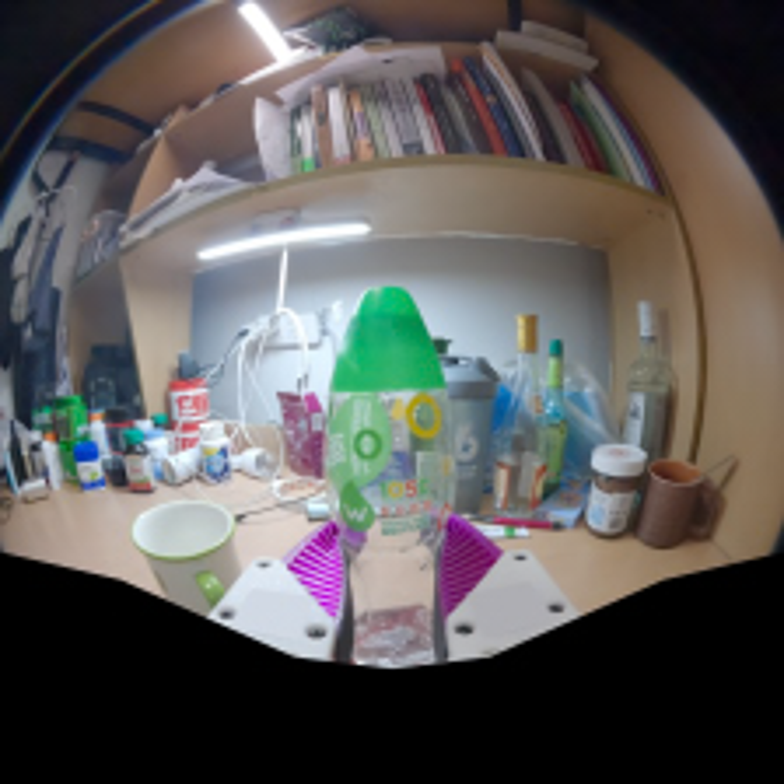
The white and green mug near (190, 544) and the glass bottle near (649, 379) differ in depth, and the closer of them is the white and green mug.
